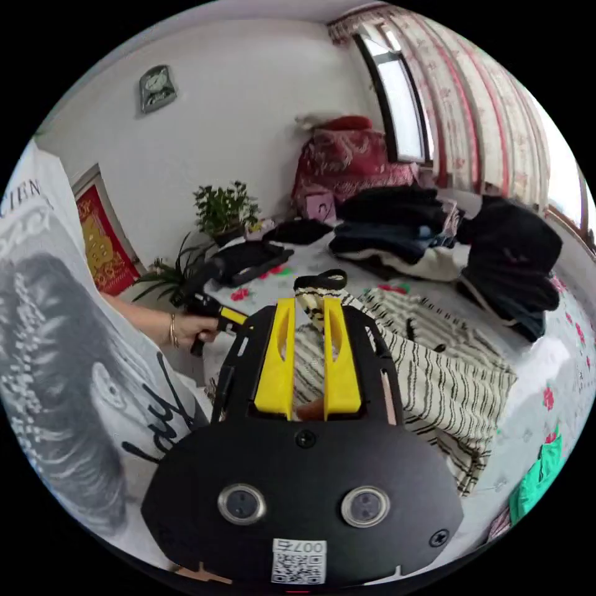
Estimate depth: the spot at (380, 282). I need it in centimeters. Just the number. 42.6
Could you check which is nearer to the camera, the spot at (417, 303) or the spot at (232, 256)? spot at (417, 303)
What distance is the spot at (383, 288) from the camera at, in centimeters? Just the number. 40.7
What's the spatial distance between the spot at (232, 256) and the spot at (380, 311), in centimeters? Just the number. 55.6
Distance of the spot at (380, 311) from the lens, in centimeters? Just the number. 34.8
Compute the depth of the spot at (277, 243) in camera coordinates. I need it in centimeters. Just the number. 69.4
